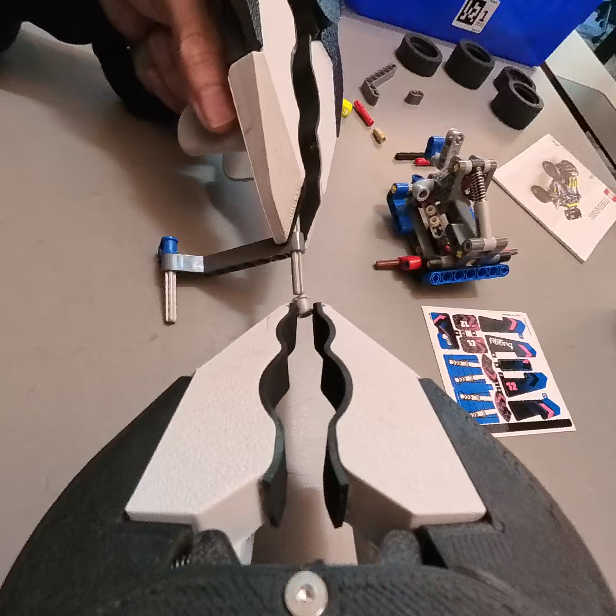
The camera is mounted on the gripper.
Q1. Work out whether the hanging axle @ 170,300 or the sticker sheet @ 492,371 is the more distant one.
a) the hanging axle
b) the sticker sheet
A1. b)

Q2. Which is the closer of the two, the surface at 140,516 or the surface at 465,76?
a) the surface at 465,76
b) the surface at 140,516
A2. b)

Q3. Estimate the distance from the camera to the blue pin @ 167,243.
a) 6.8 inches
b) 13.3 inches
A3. a)

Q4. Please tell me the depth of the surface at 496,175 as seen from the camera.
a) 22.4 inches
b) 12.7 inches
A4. b)

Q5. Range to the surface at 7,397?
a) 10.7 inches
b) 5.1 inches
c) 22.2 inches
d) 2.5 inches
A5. b)

